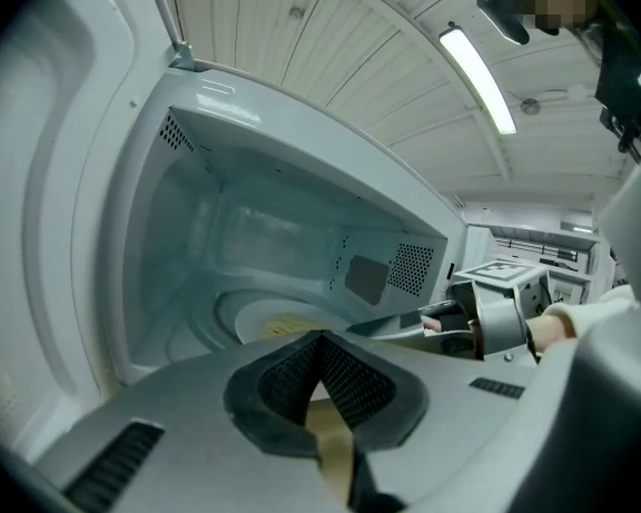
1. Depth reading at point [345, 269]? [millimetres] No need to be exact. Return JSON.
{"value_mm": 369}
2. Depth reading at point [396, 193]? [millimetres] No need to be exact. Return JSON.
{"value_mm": 129}
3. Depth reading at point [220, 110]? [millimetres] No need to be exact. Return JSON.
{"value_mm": 68}
